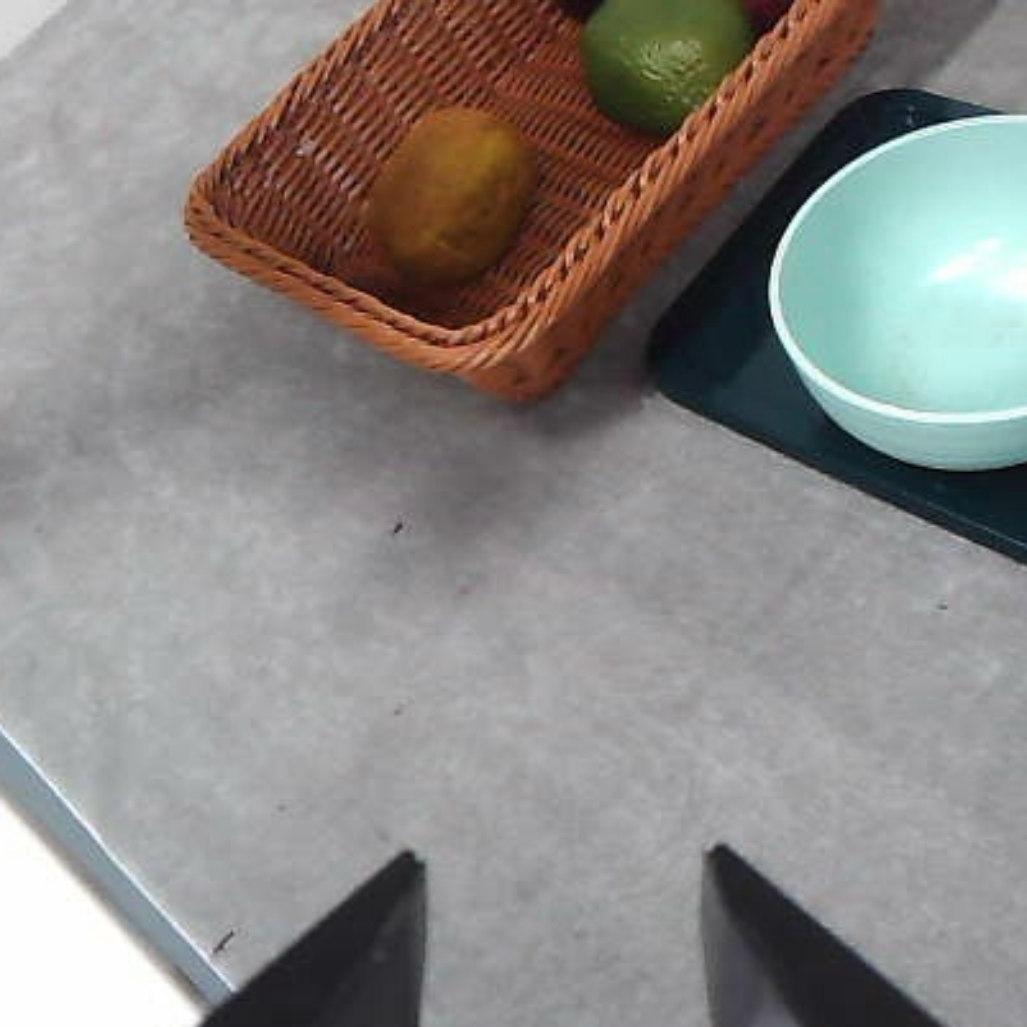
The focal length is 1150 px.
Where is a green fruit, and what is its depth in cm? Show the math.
Location: (654, 52)
Edge pixels: (585, 67), (733, 67)
Size in the image = 733 − 585 = 148 px
Physical size ≈ 6.0 cm
Distance from the camera = focal length × physical size ÷ size in the image = 1150 × 6.0 ÷ 148 = 46.6 cm
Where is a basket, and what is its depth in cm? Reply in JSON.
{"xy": [272, 211], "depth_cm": 49.2}
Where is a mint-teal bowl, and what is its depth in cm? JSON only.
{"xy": [989, 280], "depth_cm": 38.8}
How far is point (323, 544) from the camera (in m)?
0.440
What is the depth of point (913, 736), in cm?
33.6
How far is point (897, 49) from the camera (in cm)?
48.1
